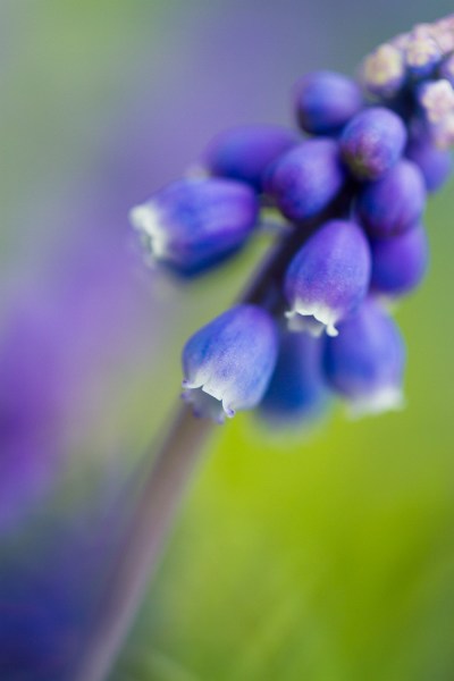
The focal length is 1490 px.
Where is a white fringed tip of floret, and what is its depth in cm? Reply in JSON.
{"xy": [312, 319], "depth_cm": 6.4}
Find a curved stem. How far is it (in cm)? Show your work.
Position in the image: (168, 490)
Edges: (80, 678), (294, 228)
Size in pixels = sqrt((294 - 80)^2 + (678 - 228)^2) = 498 px
Physical size: about 2.4 cm
Depth = focal length * physical size / size in pixels = 1490 * 2.4 / 498 = 7.2 cm
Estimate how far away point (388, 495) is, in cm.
9.2
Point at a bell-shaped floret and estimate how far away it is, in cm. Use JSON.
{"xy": [196, 221], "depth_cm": 6.8}
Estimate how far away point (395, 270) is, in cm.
6.8
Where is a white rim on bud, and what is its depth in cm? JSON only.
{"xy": [151, 227], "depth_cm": 6.9}
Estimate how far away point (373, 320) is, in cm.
6.9
